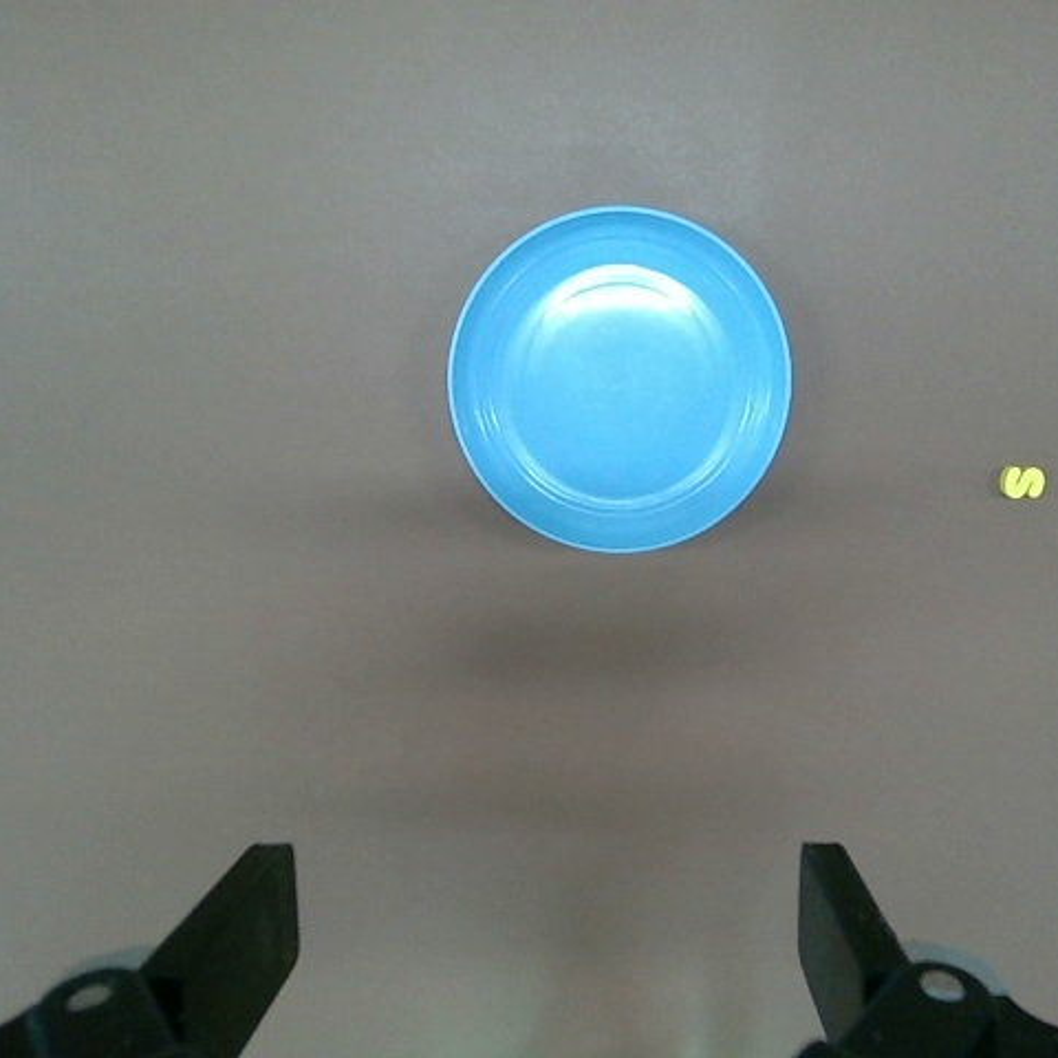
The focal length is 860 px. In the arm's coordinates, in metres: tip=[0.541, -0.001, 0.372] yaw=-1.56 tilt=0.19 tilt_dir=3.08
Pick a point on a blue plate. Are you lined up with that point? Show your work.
Blue plate: pixel (624, 375)
Going straight down, the gripper lands at: (594, 470)
Offset right in the image: about 0.019 m
Offset up in the image: about 0.057 m
Image right, in the arm's axes = (cos(yaw), sin(yaw)) = (cos(-1.56), sin(-1.56)) = (0.011, -1.000)
Image up, in the arm's axes = (-sin(yaw), cos(yaw)) = (1.000, 0.011)
Move = offset right * image right + offset up * image up = 0.019 * (0.011, -1.000) + 0.057 * (1.000, 0.011) = (0.057, -0.018) m
New position = tip + move = (0.541, -0.001) + (0.057, -0.018) = (0.598, -0.019) m
Distance to move = sqrt(0.057^2 + (-0.018)^2) = 0.060 m
Lined up (within 0.02 m)? 0.060 >= 0.02, so no
